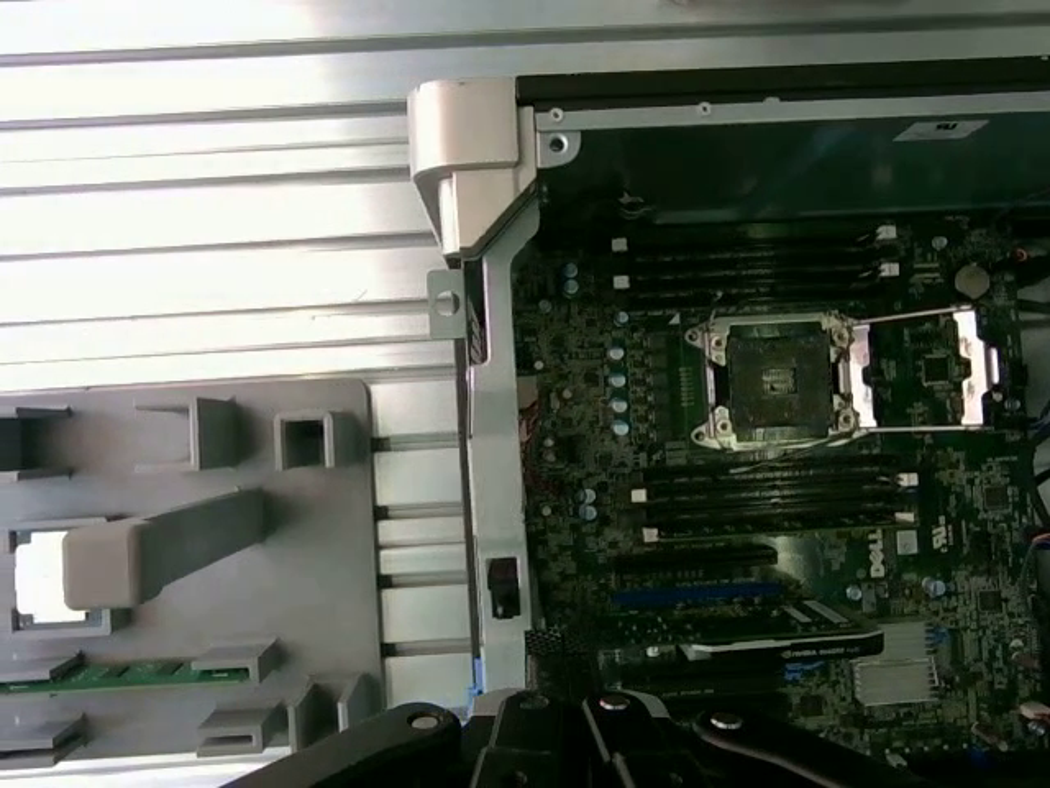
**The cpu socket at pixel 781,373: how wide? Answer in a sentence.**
Side to side, the width of the cpu socket at pixel 781,373 is about 0.083 meters.

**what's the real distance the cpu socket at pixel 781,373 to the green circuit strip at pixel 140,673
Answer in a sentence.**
The distance separating the cpu socket at pixel 781,373 and the green circuit strip at pixel 140,673 is roughly 0.390 meters.

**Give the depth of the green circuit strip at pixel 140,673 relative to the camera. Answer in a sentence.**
The camera's distance to the green circuit strip at pixel 140,673 comes out to 0.351 meters.

